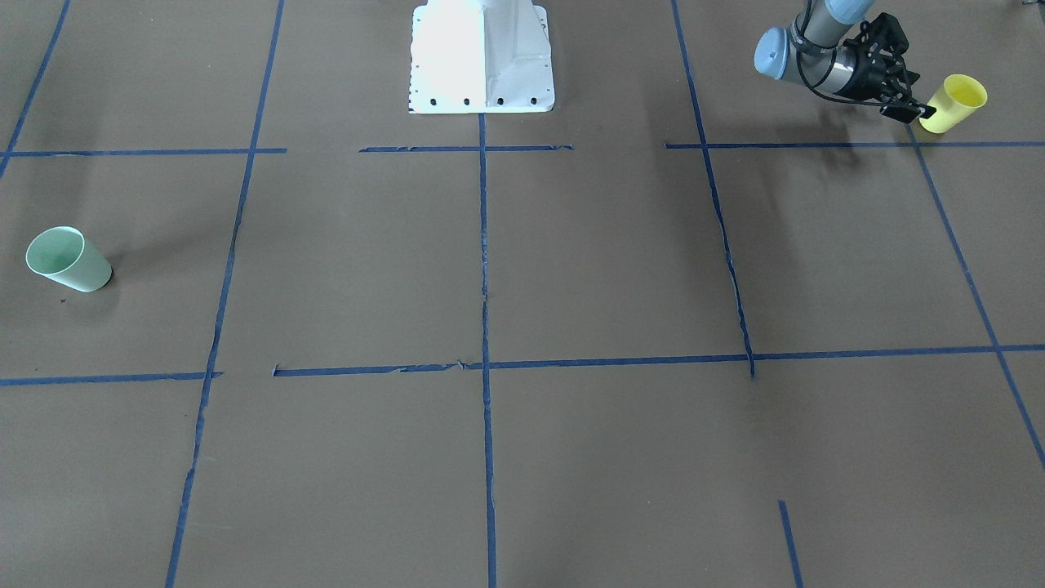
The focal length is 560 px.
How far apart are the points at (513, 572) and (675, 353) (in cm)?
38.5
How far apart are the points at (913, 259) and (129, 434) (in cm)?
123.3
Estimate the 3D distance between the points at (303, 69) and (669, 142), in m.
0.693
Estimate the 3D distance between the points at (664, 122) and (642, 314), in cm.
39.4
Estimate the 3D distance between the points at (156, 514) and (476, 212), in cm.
61.6
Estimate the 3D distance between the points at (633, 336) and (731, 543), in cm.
31.2
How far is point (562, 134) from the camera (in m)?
1.020
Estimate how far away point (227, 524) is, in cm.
73.2
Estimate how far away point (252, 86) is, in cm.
102.8
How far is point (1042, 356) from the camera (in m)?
0.882
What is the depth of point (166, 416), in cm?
78.4
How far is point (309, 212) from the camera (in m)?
0.928
